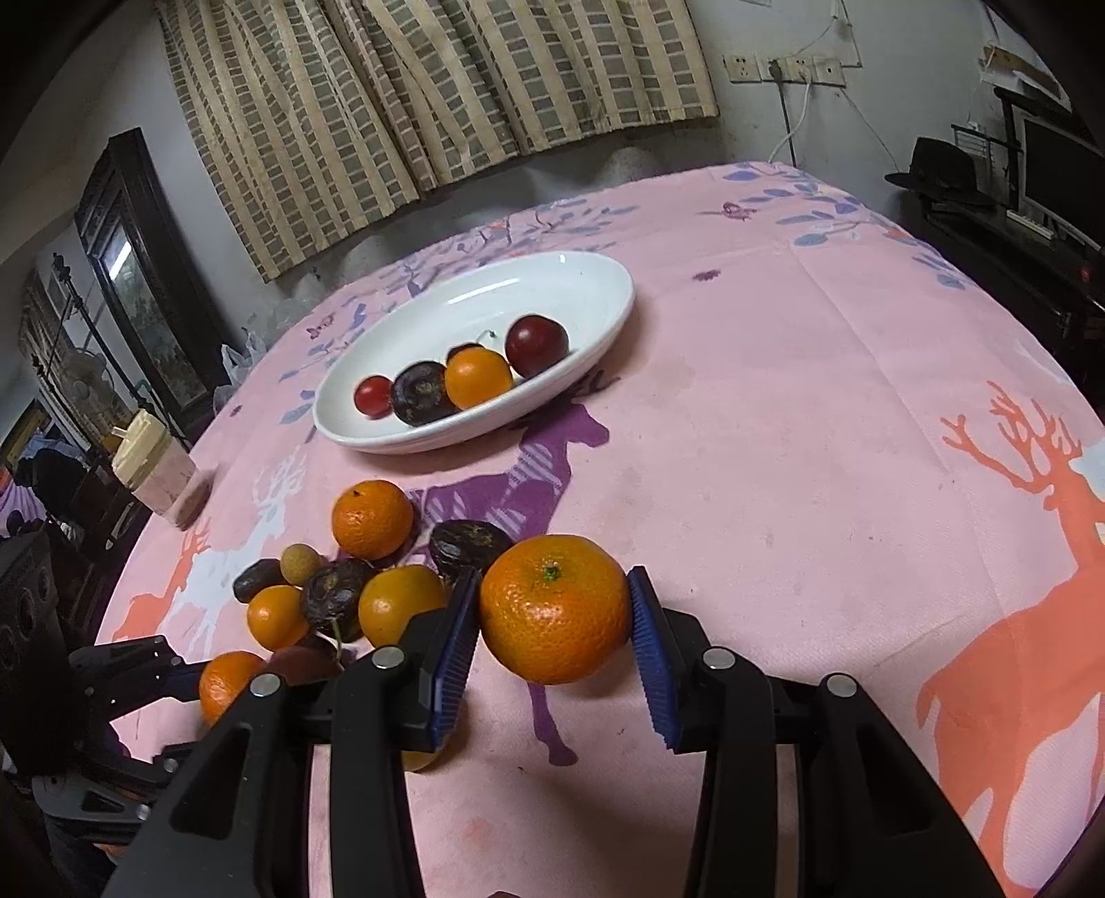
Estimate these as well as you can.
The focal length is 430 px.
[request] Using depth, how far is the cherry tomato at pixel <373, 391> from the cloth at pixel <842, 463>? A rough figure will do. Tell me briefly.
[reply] Around 29 cm, point to point.
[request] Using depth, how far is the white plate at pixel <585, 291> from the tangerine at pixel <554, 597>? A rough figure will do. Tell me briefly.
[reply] Approximately 28 cm.
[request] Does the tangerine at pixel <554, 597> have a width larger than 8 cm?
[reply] no
